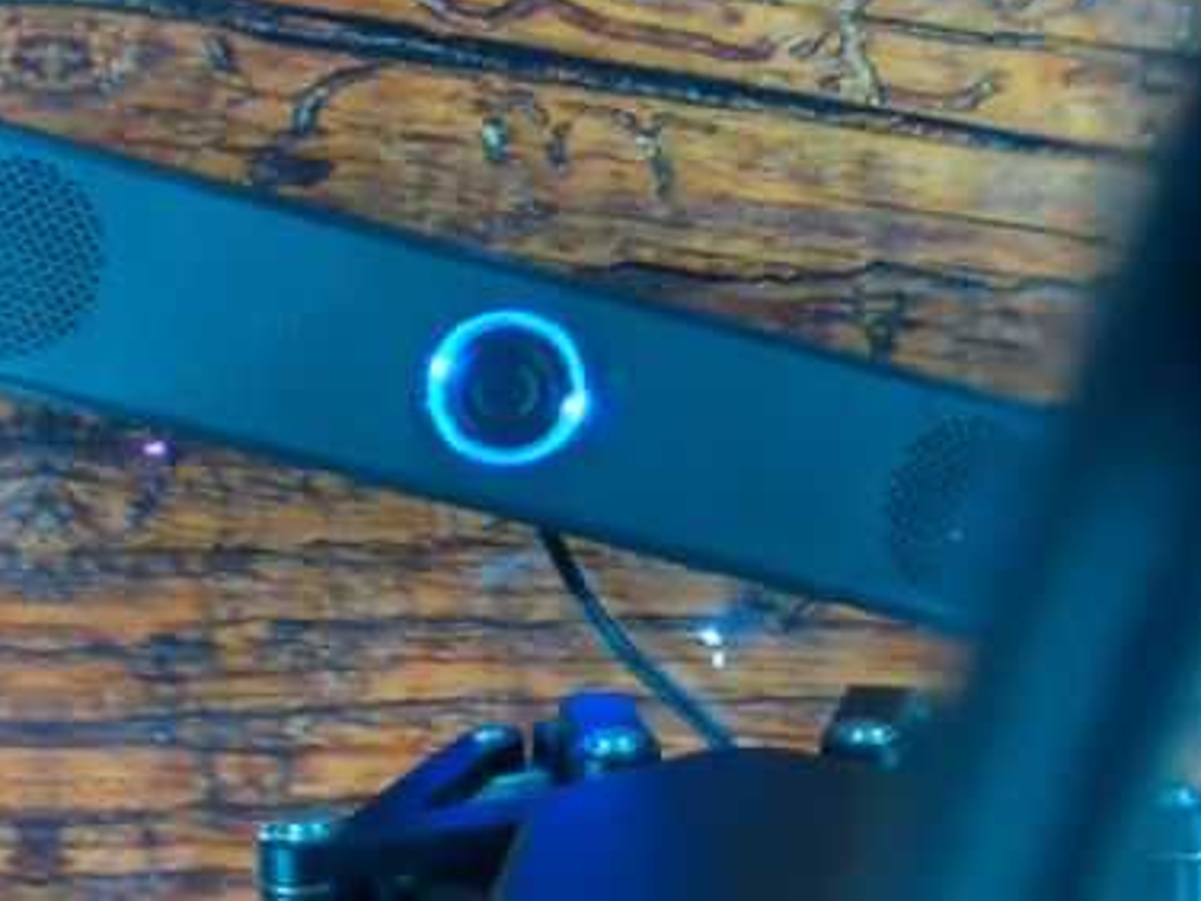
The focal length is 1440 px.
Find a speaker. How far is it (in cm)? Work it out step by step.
Location: (158, 298)
Endpoints: (380, 483), (445, 242)
Size in the image = sqrt((445 - 380)**2 + (483 - 242)**2) = 250 px
True size ~ 5.8 cm
Distance from the camera = focal length * true size / size in the image = 1440 * 5.8 / 250 = 33.4 cm
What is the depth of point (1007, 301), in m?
0.400
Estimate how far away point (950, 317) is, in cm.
40.0
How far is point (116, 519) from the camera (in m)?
0.386
